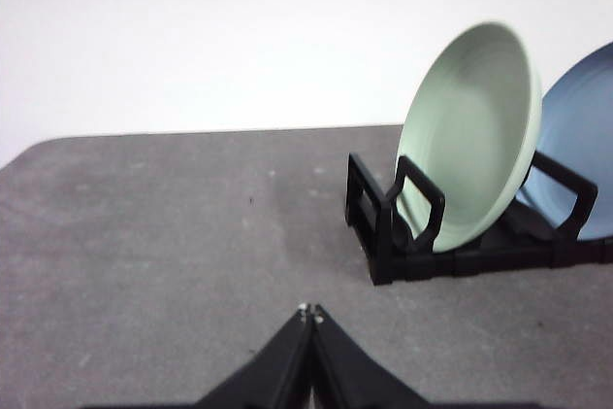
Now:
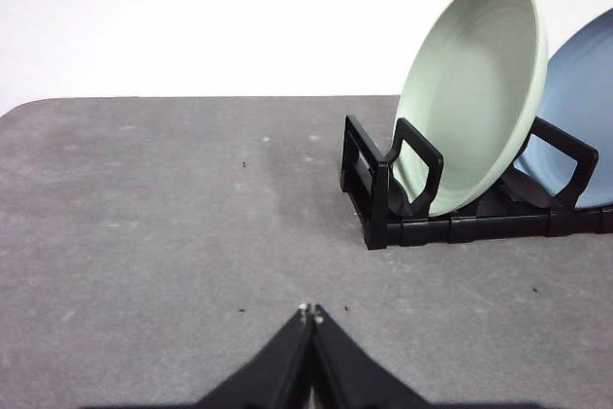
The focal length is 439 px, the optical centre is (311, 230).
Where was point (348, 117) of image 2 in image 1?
[351, 155]
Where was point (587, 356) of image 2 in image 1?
[593, 392]
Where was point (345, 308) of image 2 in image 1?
hidden
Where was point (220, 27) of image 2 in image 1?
[226, 66]
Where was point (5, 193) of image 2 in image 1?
[21, 236]
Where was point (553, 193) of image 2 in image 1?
[555, 225]
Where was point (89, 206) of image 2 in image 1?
[102, 247]
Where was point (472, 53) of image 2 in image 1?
[470, 92]
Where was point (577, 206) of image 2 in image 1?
[579, 238]
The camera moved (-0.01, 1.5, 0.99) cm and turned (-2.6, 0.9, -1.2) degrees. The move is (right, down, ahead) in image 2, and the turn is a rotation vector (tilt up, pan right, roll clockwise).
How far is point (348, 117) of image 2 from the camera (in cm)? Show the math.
In image 1: (351, 155)
Lens distortion: small
Without the rotation = (351, 155) rotated by (2.6, -0.9, 1.2) degrees = (346, 135)
Parallax in y = 135 − 117 = 18 px
Pixels from centre = 135 − 230 = -95 px
Depth = (focal length × move down − pixels from centre × move ahead) ÷ parallax = (439 × 1.5 − (-95) × 0.99) ÷ 18 = (658.5 − (-94.05)) ÷ 18 = 752.55 ÷ 18 = 41.8 cm
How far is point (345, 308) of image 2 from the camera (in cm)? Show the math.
In image 1: hidden, so can't triangulate
Depth by eye ≈ 30.8 cm
